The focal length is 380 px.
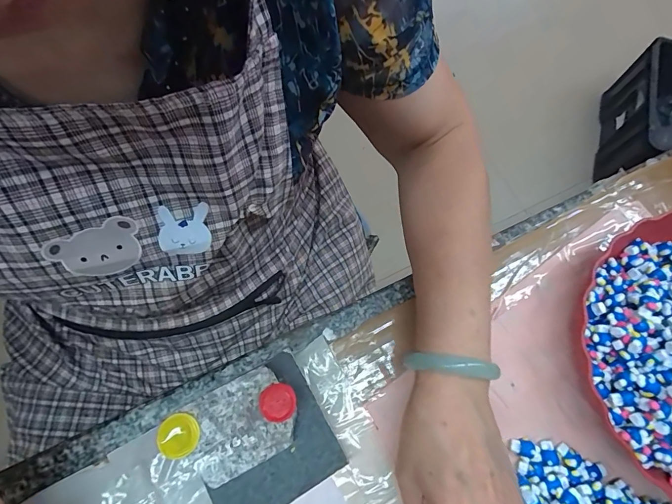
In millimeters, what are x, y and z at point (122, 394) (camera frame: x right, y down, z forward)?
(-236, 157, 423)

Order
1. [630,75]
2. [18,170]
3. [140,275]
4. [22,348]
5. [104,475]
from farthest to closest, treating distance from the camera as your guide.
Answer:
1. [630,75]
2. [22,348]
3. [104,475]
4. [140,275]
5. [18,170]

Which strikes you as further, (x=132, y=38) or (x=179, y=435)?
(x=179, y=435)

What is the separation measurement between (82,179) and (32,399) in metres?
0.322

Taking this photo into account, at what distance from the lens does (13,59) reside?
17.2 centimetres

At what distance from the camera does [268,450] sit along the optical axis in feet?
0.896

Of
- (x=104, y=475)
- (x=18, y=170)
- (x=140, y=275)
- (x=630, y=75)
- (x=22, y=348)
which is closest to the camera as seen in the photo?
(x=18, y=170)

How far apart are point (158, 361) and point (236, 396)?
0.579 ft

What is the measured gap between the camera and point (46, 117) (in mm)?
173

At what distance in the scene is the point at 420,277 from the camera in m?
0.313

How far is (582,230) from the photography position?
39.0 centimetres

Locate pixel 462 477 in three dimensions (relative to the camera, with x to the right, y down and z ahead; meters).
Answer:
(0.076, 0.135, 0.230)

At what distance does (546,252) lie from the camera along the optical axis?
37.6 centimetres

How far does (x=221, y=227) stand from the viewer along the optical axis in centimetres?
26.1

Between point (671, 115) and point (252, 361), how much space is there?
5.684 ft

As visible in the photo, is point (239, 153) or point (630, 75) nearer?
point (239, 153)

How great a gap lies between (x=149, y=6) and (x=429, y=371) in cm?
26.2

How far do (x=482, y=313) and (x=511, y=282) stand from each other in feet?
0.340

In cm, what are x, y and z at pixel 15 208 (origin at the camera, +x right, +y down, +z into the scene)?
(-17.0, -2.3, 20.4)

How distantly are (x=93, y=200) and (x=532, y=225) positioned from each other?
0.381 meters

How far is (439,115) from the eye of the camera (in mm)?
317

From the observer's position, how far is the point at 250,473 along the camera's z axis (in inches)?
11.22

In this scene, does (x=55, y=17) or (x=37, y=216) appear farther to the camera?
(x=37, y=216)
